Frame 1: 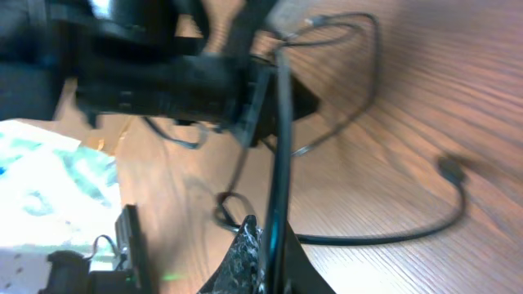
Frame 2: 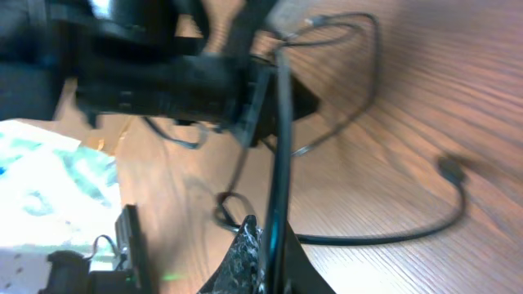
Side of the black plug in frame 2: right.
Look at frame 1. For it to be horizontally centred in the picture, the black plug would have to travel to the left.
